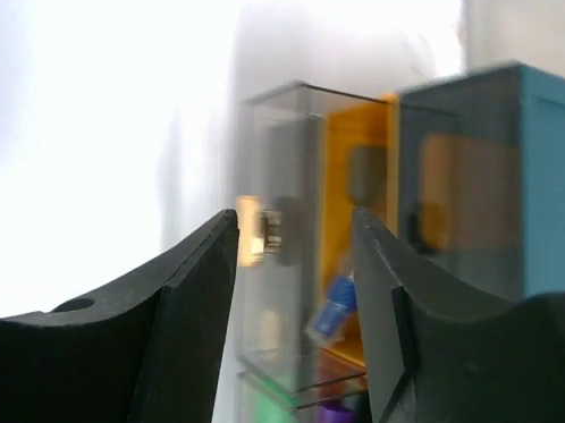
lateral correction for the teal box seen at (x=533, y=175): right: 10.3 cm
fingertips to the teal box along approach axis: 3.9 cm
